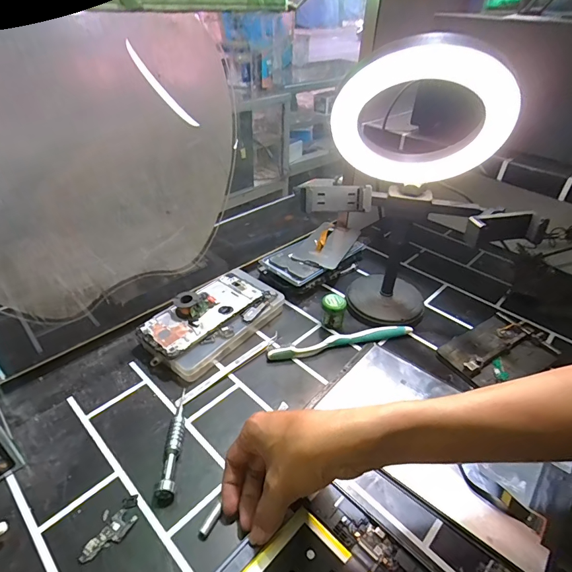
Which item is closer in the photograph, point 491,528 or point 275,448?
point 275,448

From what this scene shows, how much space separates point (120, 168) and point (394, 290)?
0.378 meters

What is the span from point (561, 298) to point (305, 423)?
47.3 centimetres

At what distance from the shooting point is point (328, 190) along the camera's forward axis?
0.426 meters

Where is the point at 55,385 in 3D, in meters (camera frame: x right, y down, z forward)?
(-0.254, 0.109, 0.421)

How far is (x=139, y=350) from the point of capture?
1.525 ft

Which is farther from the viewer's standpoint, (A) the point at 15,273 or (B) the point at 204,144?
(B) the point at 204,144

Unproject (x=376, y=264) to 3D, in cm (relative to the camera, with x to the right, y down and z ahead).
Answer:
(14.6, -3.5, 61.7)

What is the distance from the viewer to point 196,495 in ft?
1.093

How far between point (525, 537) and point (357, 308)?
29.1cm

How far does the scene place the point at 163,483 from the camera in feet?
1.058

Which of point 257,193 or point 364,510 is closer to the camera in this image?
point 364,510

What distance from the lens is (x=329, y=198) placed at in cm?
43.0

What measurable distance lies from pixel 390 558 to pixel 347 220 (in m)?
0.491

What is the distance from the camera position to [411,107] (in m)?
0.510

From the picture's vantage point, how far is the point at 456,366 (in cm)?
45.1

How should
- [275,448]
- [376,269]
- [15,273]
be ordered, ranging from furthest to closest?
[376,269] > [15,273] > [275,448]

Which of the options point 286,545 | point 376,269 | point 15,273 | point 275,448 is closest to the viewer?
point 275,448

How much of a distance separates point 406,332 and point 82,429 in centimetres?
37.8

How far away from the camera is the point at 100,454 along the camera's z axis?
35.9cm

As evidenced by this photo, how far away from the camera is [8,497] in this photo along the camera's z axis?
0.325m

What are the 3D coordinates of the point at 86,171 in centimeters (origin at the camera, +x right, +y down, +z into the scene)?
(-19.8, -11.4, 38.1)

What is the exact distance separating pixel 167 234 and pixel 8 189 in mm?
164
